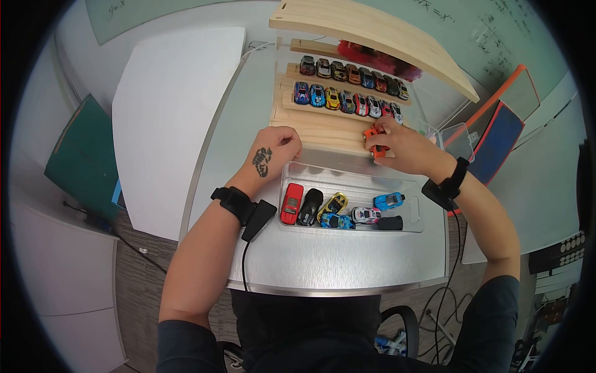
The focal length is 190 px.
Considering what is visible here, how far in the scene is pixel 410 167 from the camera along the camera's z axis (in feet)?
0.941

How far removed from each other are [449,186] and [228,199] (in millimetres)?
345

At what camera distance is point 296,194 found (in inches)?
12.65

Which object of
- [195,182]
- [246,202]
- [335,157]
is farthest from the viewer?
[335,157]

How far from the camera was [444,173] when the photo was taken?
0.238 m

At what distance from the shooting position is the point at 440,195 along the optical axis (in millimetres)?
264

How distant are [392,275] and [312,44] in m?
0.501

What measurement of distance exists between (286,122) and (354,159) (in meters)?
0.162

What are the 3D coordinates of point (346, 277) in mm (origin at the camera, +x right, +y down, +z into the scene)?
(82, 159, 309)

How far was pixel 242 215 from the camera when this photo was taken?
280 millimetres

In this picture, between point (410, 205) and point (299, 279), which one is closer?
point (299, 279)

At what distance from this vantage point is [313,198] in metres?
0.330

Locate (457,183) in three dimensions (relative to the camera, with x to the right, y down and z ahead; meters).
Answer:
(0.248, -0.007, 0.226)

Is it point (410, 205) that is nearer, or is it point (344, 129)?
point (410, 205)

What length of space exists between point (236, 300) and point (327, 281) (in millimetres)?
238

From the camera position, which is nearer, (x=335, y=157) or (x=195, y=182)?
(x=195, y=182)

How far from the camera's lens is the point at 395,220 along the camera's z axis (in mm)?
334

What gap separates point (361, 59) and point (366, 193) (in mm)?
280

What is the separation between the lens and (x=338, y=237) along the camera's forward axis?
1.079 feet

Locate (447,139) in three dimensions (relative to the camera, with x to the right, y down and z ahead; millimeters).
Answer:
(774, -258, 761)

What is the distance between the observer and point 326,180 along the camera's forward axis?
360 mm

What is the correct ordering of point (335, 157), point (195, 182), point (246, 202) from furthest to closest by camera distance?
point (335, 157) → point (195, 182) → point (246, 202)

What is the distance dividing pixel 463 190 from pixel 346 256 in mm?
234
